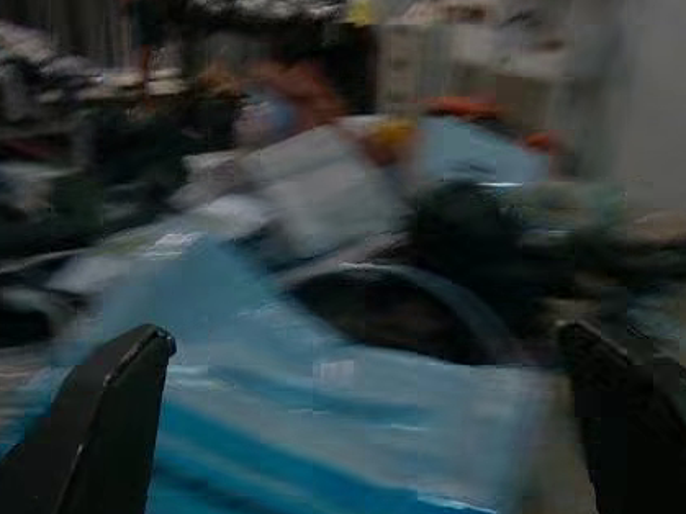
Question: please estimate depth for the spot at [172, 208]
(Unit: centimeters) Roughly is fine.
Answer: 49

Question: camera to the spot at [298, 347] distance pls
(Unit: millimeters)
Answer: 288

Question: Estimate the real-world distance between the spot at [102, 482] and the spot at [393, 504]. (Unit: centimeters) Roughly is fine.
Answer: 17

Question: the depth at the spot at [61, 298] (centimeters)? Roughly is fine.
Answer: 31

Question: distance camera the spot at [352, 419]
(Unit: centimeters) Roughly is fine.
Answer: 26

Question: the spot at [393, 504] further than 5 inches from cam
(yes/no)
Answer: Yes

